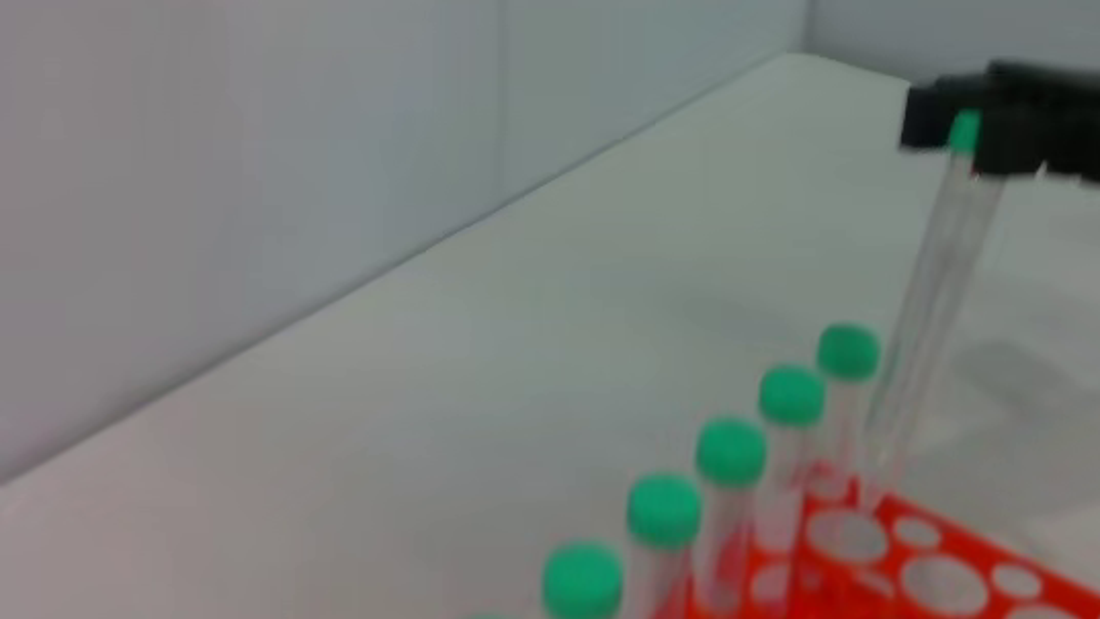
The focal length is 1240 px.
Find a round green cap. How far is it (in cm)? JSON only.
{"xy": [584, 574], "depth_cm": 32.1}
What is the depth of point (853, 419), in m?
0.44
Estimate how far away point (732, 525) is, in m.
0.39
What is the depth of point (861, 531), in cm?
44.2
